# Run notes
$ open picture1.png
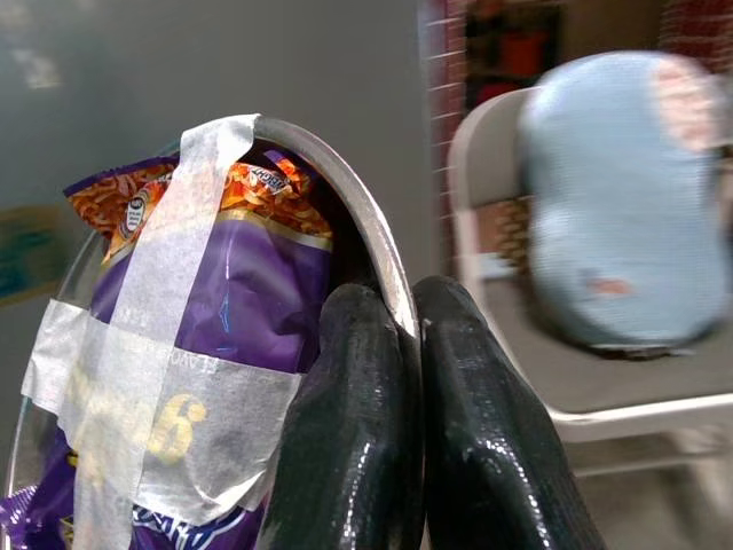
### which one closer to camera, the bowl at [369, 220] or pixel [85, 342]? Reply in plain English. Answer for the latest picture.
Of the two, the bowl at [369, 220] and pixel [85, 342], the one nearest the camera is the bowl at [369, 220].

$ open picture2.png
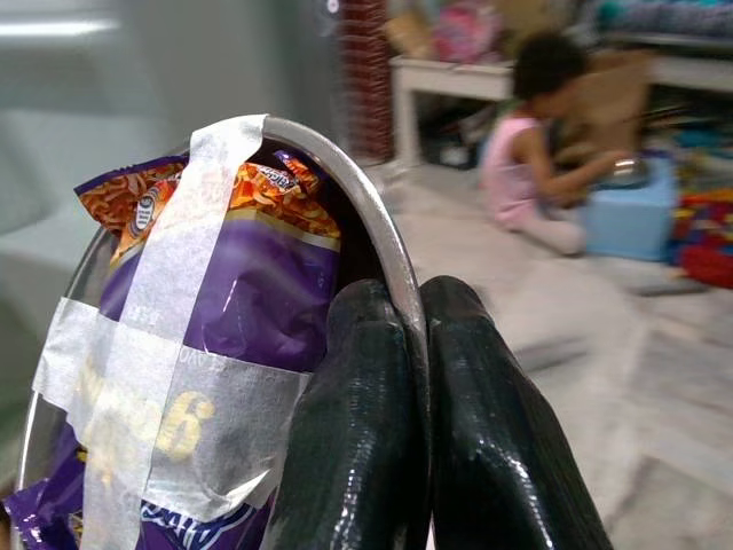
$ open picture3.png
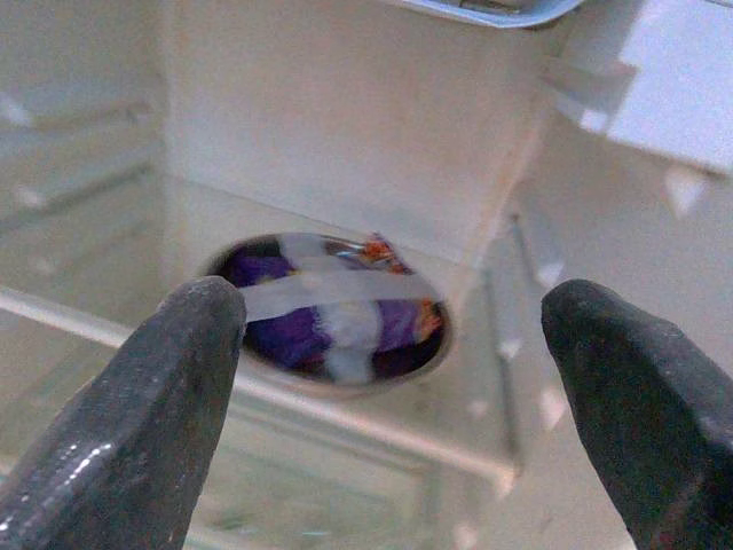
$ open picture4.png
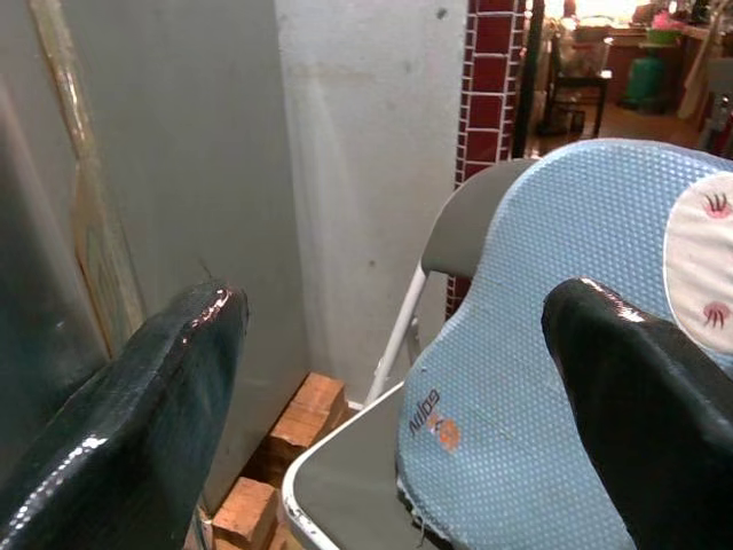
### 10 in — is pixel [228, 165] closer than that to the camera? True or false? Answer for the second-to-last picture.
False

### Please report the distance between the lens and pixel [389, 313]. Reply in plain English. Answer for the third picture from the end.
The camera is separated from pixel [389, 313] by 3.2 in.

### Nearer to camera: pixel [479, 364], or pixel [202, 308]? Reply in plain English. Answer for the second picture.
Of pixel [479, 364] and pixel [202, 308], the camera is closer to pixel [479, 364].

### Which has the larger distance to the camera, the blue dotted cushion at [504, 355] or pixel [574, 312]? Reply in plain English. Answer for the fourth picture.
Depth comparison of the blue dotted cushion at [504, 355] and pixel [574, 312]: the farther is the blue dotted cushion at [504, 355].

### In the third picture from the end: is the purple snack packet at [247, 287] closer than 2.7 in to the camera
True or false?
False

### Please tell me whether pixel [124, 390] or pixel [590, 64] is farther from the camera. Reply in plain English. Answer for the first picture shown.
Between pixel [590, 64] and pixel [124, 390], the one that lies farther from the camera is pixel [590, 64].

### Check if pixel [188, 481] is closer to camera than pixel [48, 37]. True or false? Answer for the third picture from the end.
True

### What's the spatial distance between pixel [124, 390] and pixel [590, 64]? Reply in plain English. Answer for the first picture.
Measured point to point, pixel [124, 390] and pixel [590, 64] are 34.5 in apart.

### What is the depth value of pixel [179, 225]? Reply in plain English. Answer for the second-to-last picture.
The z-distance from the camera to pixel [179, 225] is 20.6 in.

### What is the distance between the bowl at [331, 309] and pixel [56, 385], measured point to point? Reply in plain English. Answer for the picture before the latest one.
As the crow flies, the bowl at [331, 309] to pixel [56, 385] is 12.6 in.

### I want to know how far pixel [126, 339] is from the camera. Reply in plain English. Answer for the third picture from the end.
Pixel [126, 339] has a depth from the camera of 4.7 in.

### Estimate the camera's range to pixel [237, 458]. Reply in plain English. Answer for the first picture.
The distance between the camera and pixel [237, 458] comes out to 4.3 in.

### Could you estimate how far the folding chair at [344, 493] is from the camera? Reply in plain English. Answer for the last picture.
The folding chair at [344, 493] lies at roughly 22.1 in from the camera.

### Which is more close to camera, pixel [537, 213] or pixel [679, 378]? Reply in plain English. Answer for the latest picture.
For pixel [537, 213] versus pixel [679, 378], closer to the camera is pixel [679, 378].

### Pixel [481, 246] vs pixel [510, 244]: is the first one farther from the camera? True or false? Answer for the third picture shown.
True

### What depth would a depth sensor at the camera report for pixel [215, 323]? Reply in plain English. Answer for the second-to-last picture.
The estimated depth of pixel [215, 323] from the camera is 3.2 in.

